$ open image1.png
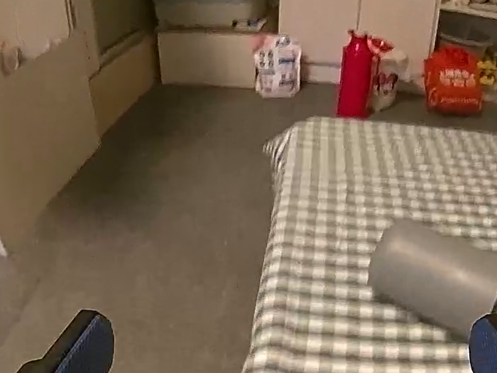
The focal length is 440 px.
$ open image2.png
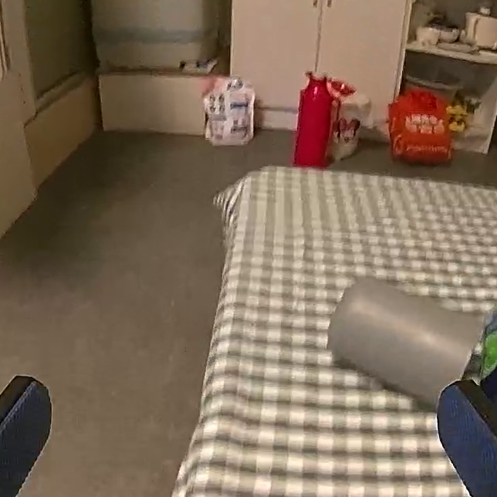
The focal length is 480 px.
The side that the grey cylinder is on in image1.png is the right.
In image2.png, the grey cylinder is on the right.
